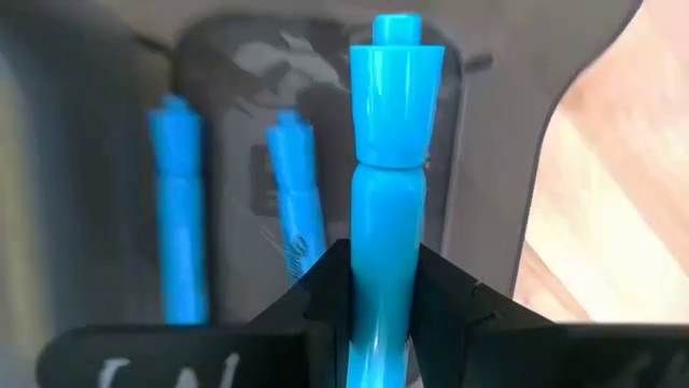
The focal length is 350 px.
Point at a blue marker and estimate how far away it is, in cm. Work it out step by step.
Pixel: (176, 122)
Endpoints: (159, 211), (203, 208)
Apparent size = √((203 - 159)² + (211 - 208)²) = 44 px
True size ≈ 1.7 cm
Distance from the camera = focal length · true size / apparent size = 350 · 1.7 / 44 = 13.5 cm
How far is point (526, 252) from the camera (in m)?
0.162
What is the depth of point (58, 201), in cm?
15.4
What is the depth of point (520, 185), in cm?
15.4
